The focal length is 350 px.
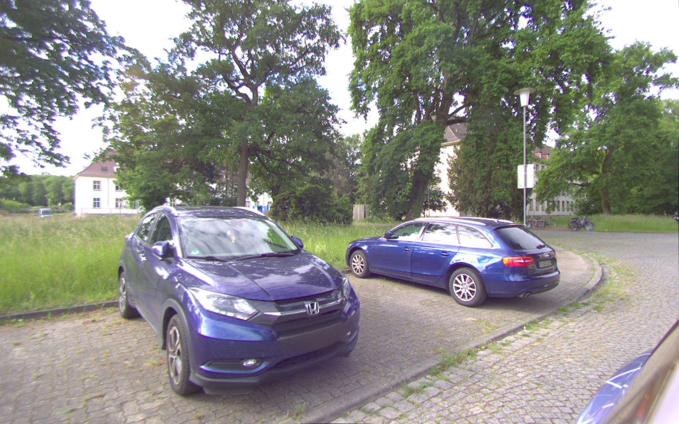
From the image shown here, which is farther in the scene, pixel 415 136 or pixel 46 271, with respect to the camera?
pixel 415 136

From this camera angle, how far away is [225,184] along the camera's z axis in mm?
44438

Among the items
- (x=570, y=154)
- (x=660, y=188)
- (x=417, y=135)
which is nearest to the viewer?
(x=417, y=135)

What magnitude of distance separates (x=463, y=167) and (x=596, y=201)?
91.0ft

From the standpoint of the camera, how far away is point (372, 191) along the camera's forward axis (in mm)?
25734

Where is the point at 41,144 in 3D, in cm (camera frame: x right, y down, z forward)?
(-1865, -390, 2231)

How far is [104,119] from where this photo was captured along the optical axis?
4458 cm

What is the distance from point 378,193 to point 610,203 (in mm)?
38739

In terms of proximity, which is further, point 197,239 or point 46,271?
point 46,271

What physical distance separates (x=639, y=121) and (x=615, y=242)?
3574 cm

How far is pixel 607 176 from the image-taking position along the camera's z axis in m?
43.8

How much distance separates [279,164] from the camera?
28.4m

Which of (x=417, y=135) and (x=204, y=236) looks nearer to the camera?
(x=204, y=236)

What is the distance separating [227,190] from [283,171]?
1691 centimetres

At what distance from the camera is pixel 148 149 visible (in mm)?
48549

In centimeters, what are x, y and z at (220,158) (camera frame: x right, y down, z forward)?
(-916, -380, 2800)

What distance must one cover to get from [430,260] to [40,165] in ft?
90.5

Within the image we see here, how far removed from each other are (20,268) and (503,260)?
7907 mm

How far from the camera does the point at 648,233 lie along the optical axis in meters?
22.6

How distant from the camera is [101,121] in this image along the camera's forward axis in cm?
4436

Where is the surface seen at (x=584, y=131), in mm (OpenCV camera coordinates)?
(32798, -9625, 46230)

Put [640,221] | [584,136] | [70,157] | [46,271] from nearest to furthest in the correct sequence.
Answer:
[46,271] → [70,157] → [640,221] → [584,136]

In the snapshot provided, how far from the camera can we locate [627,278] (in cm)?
842
